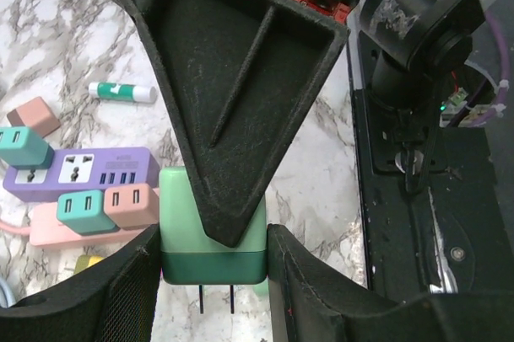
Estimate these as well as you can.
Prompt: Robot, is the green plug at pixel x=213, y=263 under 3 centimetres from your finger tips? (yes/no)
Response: yes

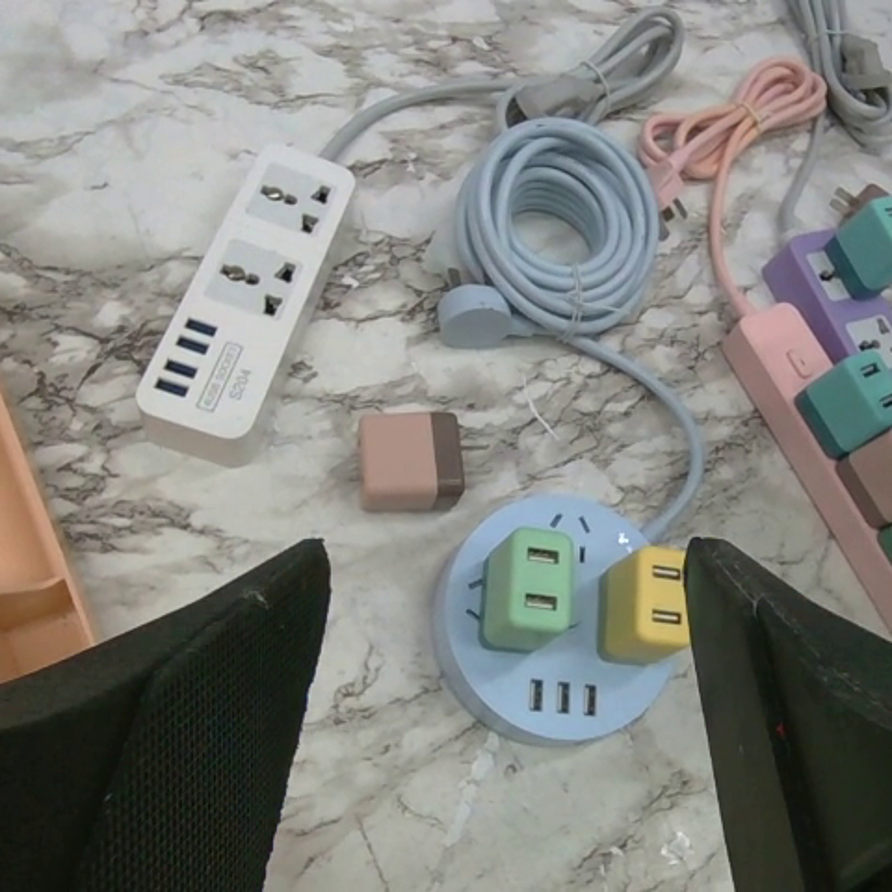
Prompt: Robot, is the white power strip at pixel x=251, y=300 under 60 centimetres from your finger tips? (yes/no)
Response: yes

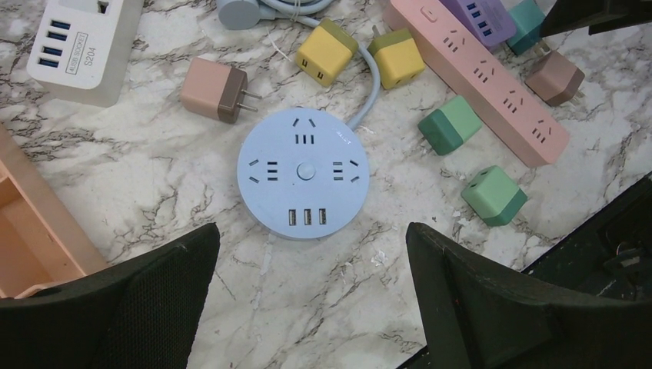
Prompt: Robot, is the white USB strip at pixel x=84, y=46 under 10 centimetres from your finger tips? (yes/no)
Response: no

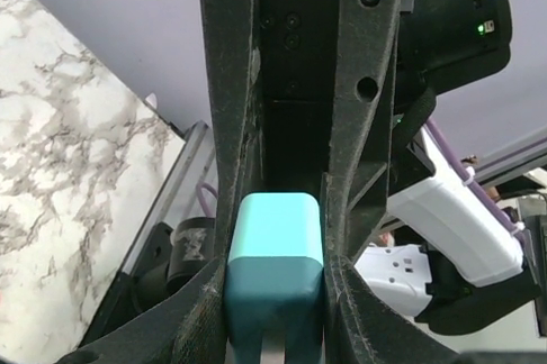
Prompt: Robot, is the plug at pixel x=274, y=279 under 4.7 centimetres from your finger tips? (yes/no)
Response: yes

